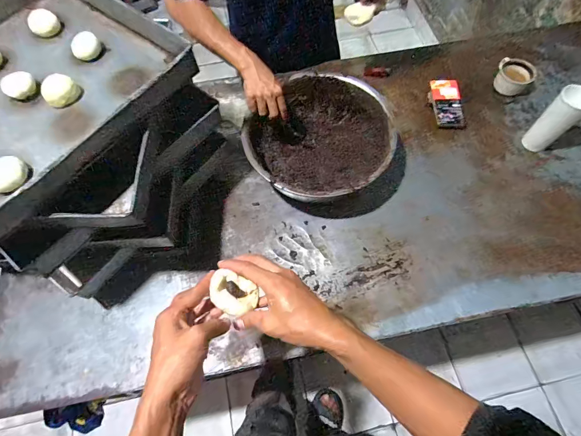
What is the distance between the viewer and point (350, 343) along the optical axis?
0.383m

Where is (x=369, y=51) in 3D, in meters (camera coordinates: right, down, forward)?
(0.502, -1.064, 2.126)

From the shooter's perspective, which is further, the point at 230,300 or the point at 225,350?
the point at 225,350

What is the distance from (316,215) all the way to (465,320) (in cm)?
39.6

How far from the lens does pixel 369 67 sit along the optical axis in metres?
0.985

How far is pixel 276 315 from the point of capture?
1.324 ft

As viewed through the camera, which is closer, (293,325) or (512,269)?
(293,325)

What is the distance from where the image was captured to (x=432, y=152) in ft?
2.997

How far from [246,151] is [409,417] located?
58.5 cm

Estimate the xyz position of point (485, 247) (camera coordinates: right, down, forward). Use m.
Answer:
(0.469, 0.071, 0.800)

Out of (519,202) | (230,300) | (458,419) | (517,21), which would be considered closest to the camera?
(458,419)

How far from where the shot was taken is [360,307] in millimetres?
731

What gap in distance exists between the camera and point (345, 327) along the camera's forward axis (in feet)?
1.301

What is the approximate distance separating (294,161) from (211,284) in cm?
48.4

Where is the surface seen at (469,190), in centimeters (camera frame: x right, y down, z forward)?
(47.4, -7.2, 88.0)

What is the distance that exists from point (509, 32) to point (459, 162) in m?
1.079

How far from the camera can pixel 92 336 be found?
71.6 cm

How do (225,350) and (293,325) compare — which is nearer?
(293,325)

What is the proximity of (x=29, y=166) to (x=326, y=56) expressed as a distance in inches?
32.46

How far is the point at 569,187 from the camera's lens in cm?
81.2

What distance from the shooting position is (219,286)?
445 millimetres

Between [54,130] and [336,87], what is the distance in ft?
2.090

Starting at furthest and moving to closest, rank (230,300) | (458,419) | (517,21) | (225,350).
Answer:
1. (517,21)
2. (225,350)
3. (230,300)
4. (458,419)
